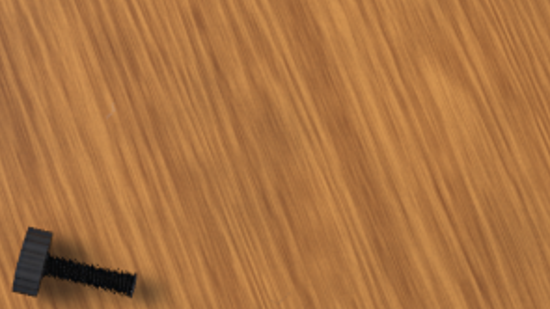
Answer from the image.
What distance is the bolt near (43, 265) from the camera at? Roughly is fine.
0.16 m.

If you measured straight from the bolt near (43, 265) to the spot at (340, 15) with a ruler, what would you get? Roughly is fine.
0.09 m.

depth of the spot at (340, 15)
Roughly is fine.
0.20 m.

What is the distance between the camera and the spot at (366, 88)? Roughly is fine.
0.20 m.

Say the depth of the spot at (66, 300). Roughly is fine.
0.18 m.

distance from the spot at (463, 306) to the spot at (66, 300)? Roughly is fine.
0.09 m.

